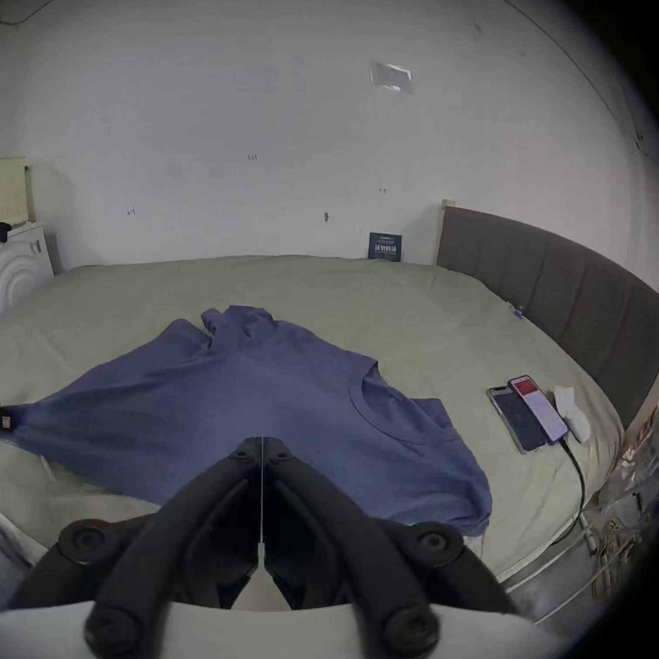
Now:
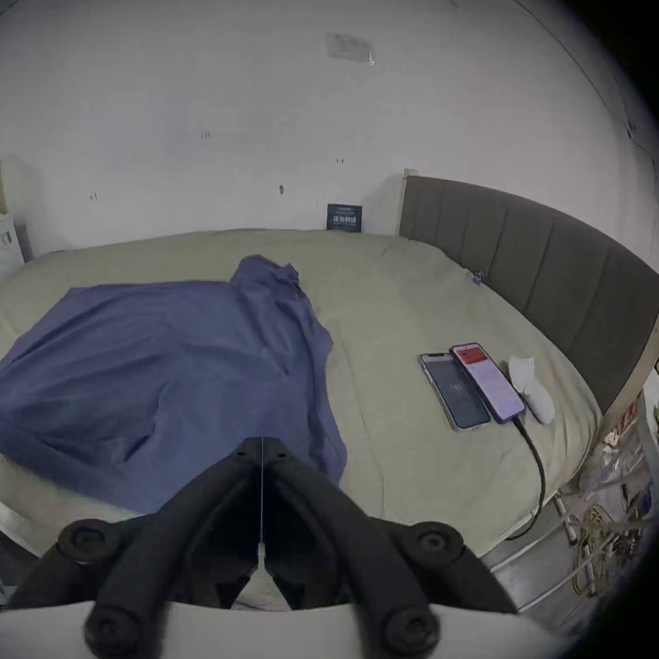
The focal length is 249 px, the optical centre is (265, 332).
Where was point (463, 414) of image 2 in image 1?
[526, 439]
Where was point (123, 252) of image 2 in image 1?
[168, 272]
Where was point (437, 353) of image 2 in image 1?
[499, 386]
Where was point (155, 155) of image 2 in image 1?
[198, 174]
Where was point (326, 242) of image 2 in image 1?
[377, 274]
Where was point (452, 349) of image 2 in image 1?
[510, 382]
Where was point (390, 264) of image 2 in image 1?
[441, 298]
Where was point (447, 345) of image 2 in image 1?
[505, 378]
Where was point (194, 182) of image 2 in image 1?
[239, 205]
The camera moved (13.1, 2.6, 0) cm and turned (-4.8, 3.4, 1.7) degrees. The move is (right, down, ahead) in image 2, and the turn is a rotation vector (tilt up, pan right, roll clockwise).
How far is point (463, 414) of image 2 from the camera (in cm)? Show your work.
Match in image 1: (526, 439)
Lens distortion: too large to triangulate
Depth ≈ 24.8 cm
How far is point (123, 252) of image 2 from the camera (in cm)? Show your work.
Match in image 1: (168, 272)
Lens distortion: too large to triangulate
Depth ≈ 88.9 cm
